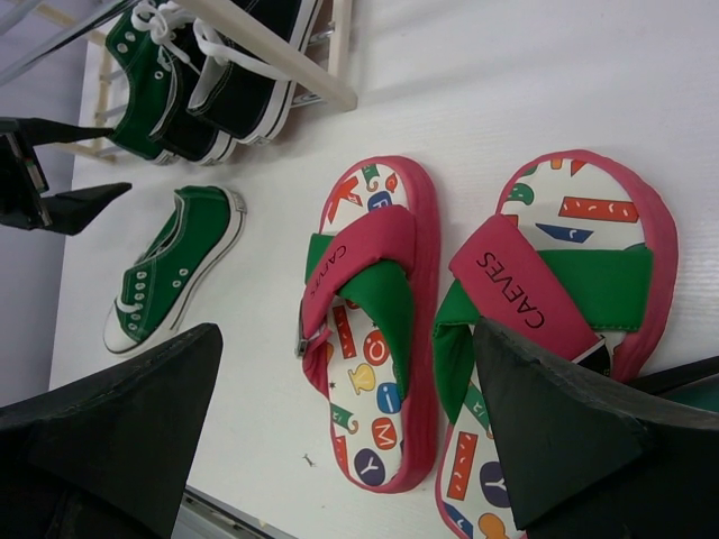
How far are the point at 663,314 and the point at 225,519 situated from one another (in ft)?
1.413

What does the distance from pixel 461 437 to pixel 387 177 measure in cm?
18.6

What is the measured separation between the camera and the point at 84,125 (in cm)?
73.5

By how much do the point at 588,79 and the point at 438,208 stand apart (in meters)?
0.127

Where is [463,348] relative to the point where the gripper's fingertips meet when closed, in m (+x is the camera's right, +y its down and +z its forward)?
(0.064, 0.025, 0.109)

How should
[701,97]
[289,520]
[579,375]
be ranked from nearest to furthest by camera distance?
1. [579,375]
2. [701,97]
3. [289,520]

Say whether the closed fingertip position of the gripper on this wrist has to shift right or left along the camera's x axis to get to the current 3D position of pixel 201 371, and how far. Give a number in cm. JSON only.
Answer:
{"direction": "left", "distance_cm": 4.2}

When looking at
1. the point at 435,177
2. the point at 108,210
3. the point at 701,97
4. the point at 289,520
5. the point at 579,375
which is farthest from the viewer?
the point at 108,210

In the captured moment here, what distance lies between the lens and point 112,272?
63.1cm

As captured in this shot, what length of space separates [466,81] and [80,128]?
0.345m

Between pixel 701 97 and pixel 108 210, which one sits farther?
pixel 108 210

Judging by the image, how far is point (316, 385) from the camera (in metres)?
0.334

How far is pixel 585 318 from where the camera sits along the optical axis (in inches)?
8.69

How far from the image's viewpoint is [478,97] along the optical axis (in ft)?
1.087

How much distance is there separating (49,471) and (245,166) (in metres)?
0.445

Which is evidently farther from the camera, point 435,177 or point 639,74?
point 435,177

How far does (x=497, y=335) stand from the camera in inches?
4.93

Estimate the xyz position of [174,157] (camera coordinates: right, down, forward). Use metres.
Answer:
(-0.224, -0.138, 0.530)

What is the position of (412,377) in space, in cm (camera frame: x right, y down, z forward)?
(3.4, 7.1, 29.8)

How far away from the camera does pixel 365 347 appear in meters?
0.320

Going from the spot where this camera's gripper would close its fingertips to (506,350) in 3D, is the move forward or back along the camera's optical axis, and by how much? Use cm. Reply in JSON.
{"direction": "back", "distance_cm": 3.3}

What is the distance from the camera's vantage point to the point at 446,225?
1.099ft

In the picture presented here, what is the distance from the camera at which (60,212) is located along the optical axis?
39.4cm

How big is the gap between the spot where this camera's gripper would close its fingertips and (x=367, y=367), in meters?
0.177

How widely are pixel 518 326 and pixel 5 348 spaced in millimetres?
822

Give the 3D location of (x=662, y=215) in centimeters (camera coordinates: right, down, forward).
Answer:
(16.0, -3.1, 23.4)

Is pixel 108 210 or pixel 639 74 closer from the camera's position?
pixel 639 74
